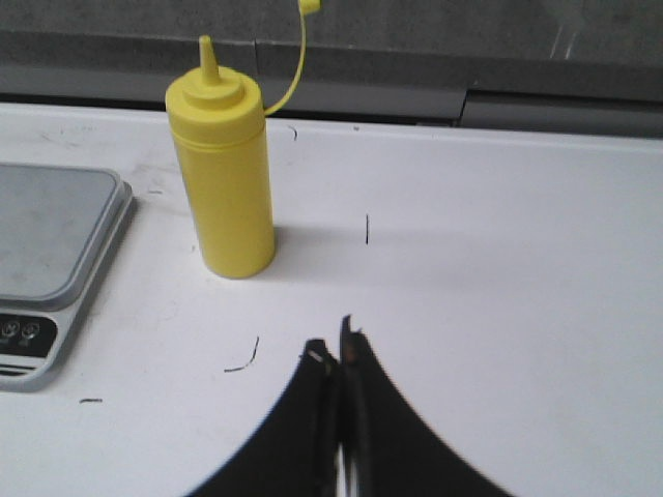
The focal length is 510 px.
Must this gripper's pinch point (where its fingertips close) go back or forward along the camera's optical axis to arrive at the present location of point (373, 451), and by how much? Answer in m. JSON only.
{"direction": "back", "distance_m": 0.047}

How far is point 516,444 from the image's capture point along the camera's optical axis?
1.130 ft

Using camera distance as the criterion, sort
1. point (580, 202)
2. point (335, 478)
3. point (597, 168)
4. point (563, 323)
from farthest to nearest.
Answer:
point (597, 168) > point (580, 202) > point (563, 323) > point (335, 478)

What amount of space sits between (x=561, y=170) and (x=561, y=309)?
18.1 cm

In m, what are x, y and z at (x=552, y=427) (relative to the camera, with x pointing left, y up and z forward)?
(-0.154, -0.131, 0.353)

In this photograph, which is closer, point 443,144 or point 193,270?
point 193,270

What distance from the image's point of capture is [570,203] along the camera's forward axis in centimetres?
50.3

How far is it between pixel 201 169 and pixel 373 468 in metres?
0.293

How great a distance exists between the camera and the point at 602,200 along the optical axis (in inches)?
19.98

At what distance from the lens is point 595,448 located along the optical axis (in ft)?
1.129

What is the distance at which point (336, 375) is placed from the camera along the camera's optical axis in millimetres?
93

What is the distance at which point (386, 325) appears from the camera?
404 millimetres

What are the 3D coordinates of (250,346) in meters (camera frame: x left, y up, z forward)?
(0.059, -0.084, 0.388)

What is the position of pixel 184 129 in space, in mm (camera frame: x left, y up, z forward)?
(89, 66, 317)

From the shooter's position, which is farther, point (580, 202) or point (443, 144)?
point (443, 144)

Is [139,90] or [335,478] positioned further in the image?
[139,90]

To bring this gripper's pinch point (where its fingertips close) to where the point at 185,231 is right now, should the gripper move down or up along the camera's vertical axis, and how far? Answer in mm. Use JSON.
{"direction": "up", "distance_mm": 37}

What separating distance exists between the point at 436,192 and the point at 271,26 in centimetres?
24.4

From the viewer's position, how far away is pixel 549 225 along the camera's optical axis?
48.3cm

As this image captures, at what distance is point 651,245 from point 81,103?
2.008 feet

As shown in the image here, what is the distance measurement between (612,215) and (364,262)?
25.0 cm

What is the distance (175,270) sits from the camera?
0.434 meters

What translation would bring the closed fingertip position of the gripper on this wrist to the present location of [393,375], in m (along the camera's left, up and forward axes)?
(-0.045, -0.070, 0.259)

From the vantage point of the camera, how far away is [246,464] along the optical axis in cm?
6.8

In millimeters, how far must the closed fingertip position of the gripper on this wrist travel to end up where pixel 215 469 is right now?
255

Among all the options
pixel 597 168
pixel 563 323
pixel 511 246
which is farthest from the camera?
pixel 597 168

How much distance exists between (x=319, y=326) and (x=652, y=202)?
358 millimetres
